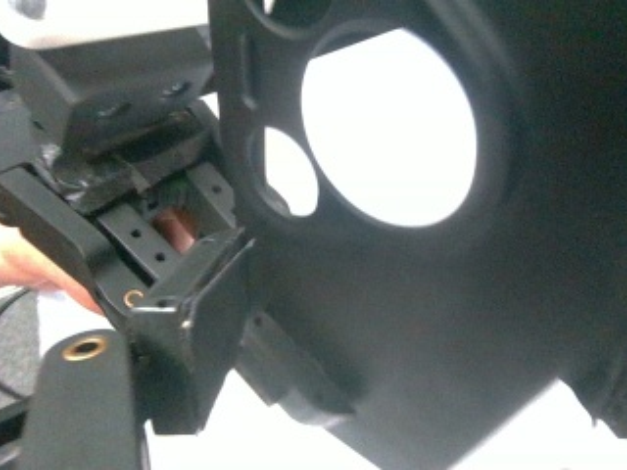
The depth of the spot at x=580, y=425 is 0.200 metres.
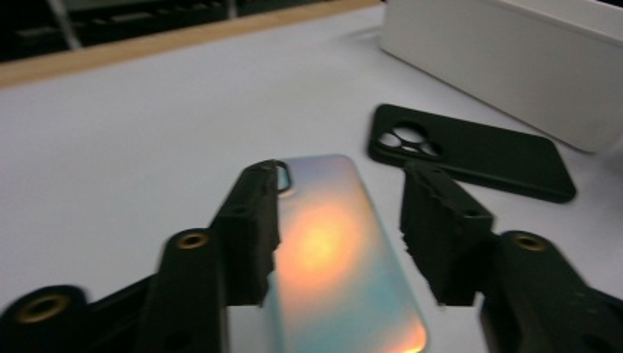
The depth of the spot at x=85, y=231 is 0.194 metres.
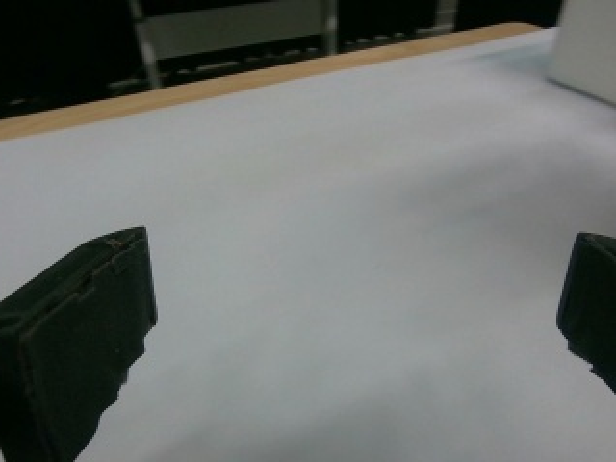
The depth of the spot at x=191, y=405 is 0.167 metres.
